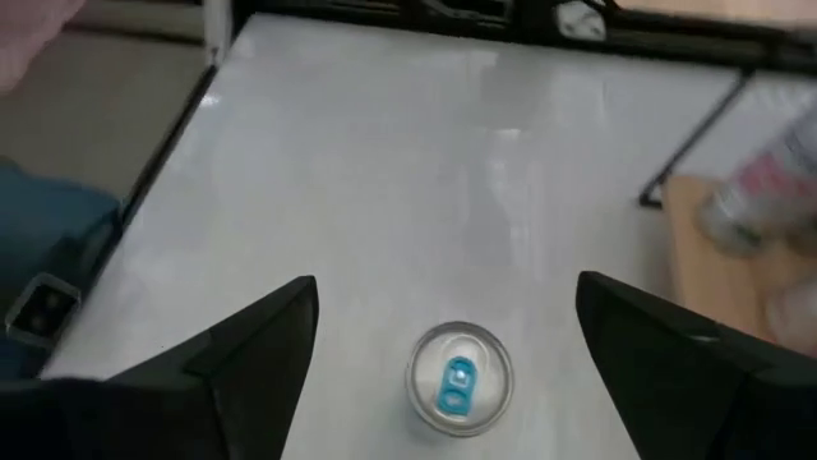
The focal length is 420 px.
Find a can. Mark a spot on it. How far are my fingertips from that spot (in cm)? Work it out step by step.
Where the fingertips would meet: pixel (448, 301), depth ~ 10.9 cm
Can: pixel (457, 369), depth ~ 19.8 cm
Ahead = object depth - fingertip depth = 19.8 - 10.9 = 8.9 cm
Right of the fingertips ~ 1.3 cm
Down from the fingertips ~ 4.8 cm
Straight-line distance = sqrt(ahead**2 + right**2 + down**2) = sqrt(8.9**2 + 1.3**2 + 4.8**2) = 10.2 cm
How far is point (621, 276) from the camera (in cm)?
37.2
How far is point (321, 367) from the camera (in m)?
0.330
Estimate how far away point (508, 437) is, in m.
0.307
